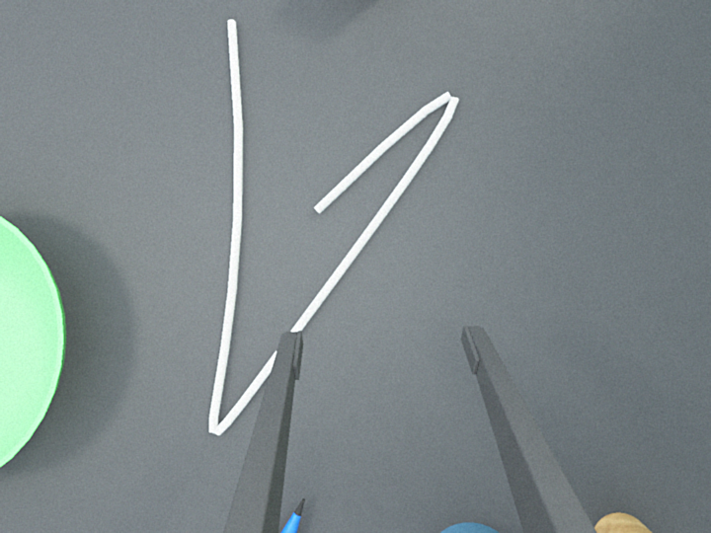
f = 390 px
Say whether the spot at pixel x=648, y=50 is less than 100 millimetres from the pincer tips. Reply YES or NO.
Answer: NO.
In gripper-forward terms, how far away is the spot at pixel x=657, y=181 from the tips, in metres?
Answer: 0.096 metres.
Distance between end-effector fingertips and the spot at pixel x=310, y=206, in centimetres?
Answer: 11.4 centimetres.
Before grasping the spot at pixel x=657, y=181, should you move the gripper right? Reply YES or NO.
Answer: YES.
